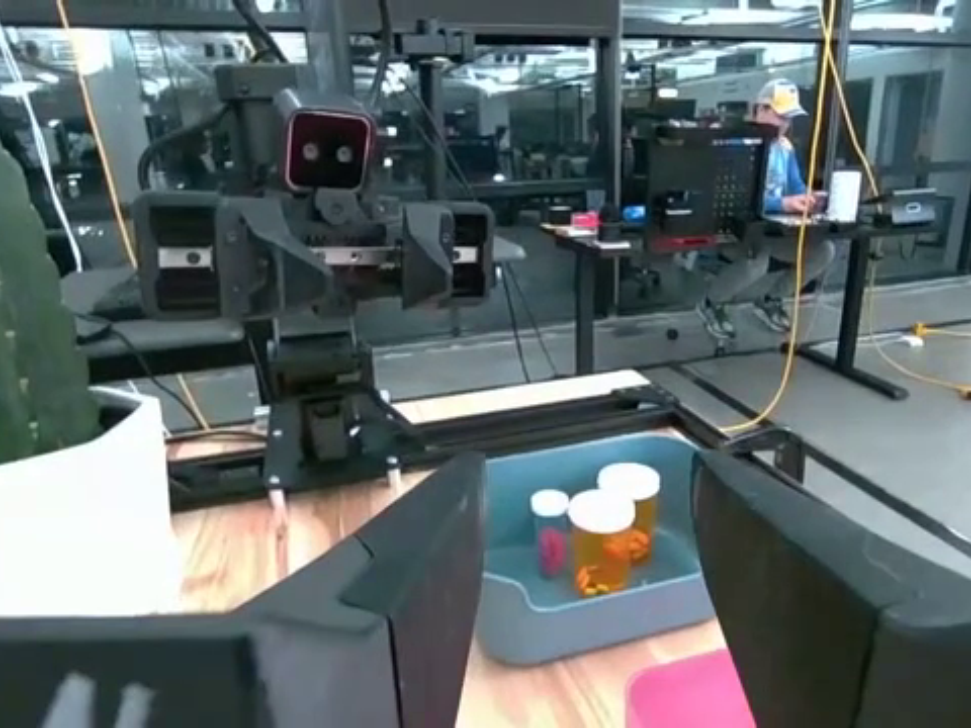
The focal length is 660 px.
the dark teal bin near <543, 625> left/right from fingers	Left: 0.8 cm
the round white cap near <551, 502> left/right from fingers	Left: 0.1 cm
end effector approach distance the round white cap near <551, 502>	32.1 cm
vertical error from the tool axis to the dark teal bin, wrist view	Down: 22.7 cm
the round white cap near <551, 502> height off gripper centerline, wrist view	Down: 20.8 cm
